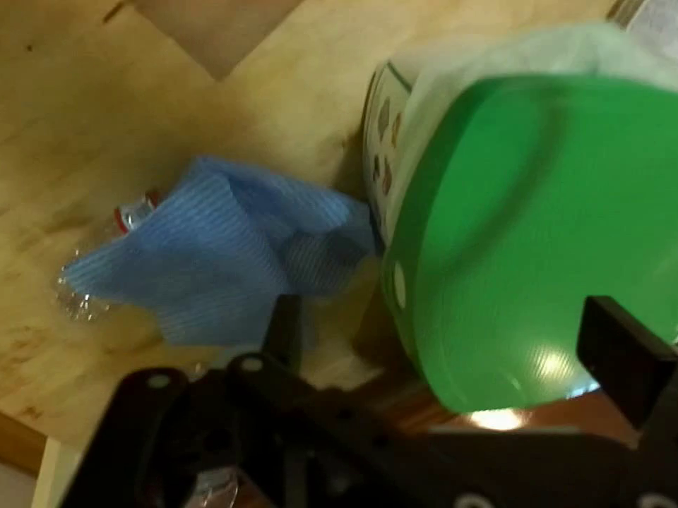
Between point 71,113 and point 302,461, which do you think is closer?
point 302,461

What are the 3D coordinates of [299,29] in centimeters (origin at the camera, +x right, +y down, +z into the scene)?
(-3.1, -18.0, 41.6)

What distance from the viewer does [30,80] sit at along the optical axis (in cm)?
39.3

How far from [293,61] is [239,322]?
9.91 inches

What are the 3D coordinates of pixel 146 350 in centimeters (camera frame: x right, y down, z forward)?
(-21.2, 10.6, 57.2)

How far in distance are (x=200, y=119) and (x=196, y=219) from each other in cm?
9.3

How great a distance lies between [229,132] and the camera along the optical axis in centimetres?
45.2

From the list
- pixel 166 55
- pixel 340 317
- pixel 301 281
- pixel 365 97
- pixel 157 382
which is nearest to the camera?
pixel 157 382

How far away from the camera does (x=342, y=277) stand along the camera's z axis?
1.834 ft

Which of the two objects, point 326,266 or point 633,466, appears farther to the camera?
point 326,266

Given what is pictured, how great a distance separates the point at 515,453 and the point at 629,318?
0.068 m

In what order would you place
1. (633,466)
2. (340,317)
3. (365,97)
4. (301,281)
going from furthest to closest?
(340,317) → (301,281) → (365,97) → (633,466)

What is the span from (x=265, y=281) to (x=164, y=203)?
0.122m

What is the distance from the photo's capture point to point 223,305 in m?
0.493

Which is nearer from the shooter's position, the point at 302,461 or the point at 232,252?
the point at 302,461

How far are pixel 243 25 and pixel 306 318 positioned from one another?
0.312m

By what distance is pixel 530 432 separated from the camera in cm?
9.6

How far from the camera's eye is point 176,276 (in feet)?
1.496

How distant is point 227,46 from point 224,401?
0.364 m

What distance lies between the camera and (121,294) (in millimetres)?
466

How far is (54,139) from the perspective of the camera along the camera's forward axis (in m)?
0.422

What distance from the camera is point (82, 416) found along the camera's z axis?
60.2cm

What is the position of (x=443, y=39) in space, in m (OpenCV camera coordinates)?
(0.089, -0.184, 0.445)
